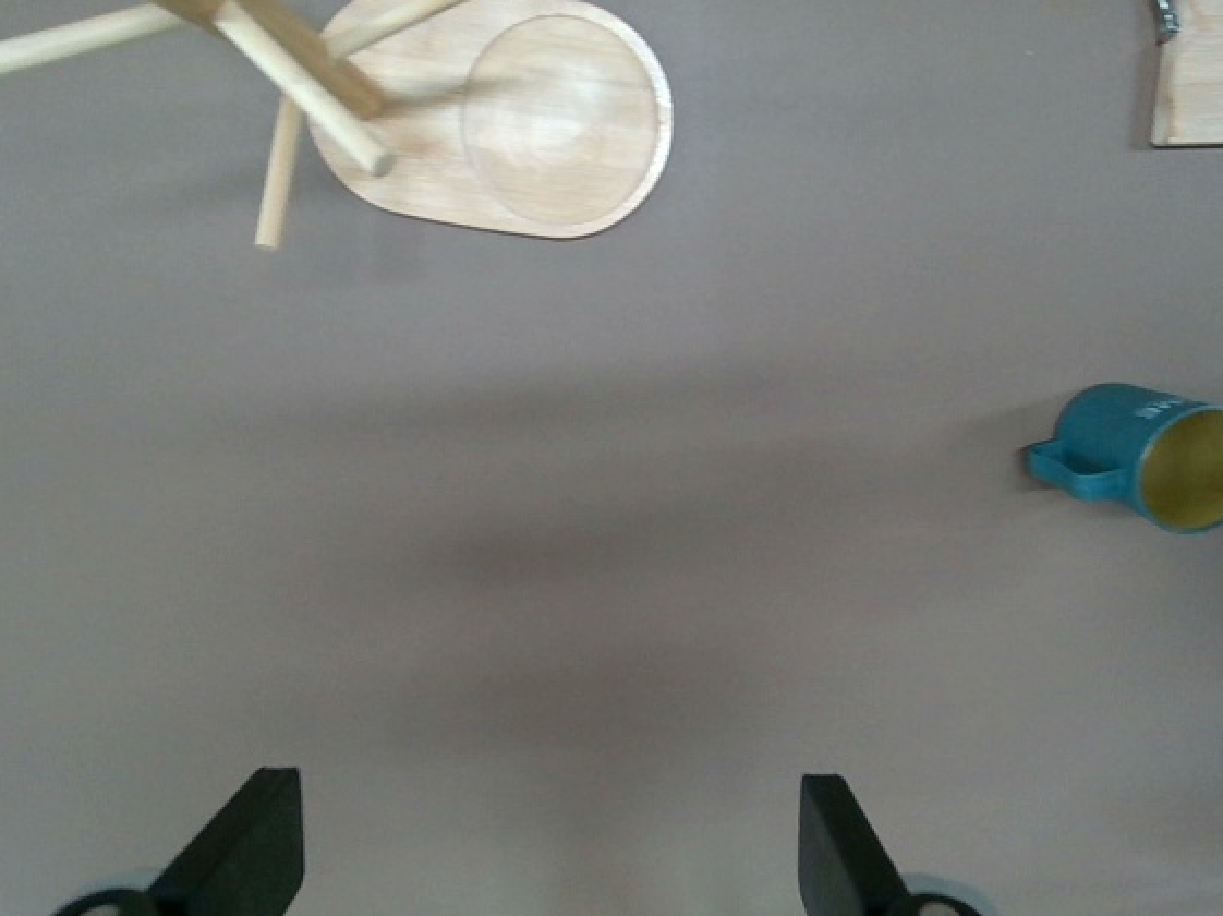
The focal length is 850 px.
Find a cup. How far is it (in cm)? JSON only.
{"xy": [1191, 469], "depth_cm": 55.2}
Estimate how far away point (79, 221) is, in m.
0.512
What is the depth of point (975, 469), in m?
0.592
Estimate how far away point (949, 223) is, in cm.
54.4
